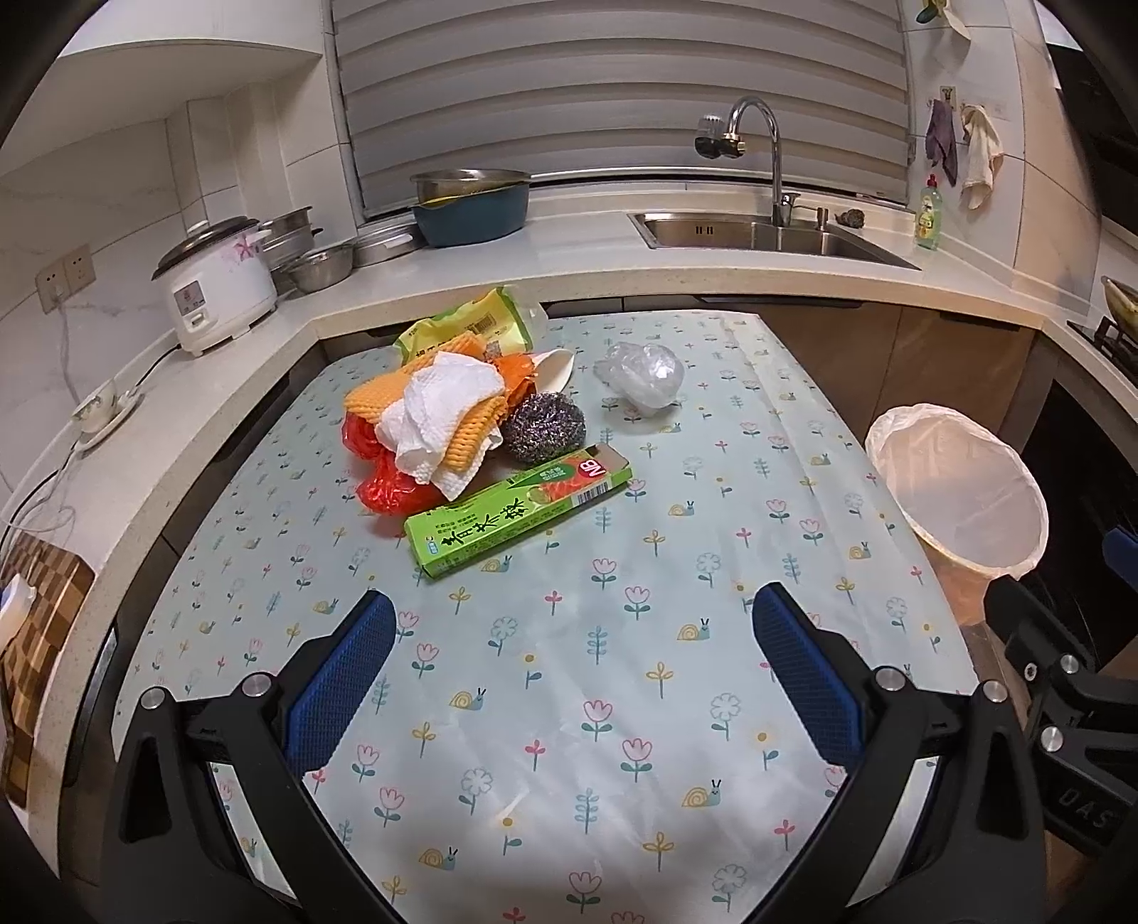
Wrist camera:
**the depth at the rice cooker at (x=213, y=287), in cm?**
54.7 cm

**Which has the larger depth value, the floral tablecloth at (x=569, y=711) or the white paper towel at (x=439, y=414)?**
The white paper towel

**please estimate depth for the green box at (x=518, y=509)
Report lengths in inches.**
11.8 in

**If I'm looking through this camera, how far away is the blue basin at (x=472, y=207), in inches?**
30.3 in

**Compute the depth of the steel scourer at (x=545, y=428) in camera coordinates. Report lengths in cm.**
35.0 cm

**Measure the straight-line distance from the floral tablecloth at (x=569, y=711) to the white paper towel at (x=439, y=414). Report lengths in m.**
0.213 m

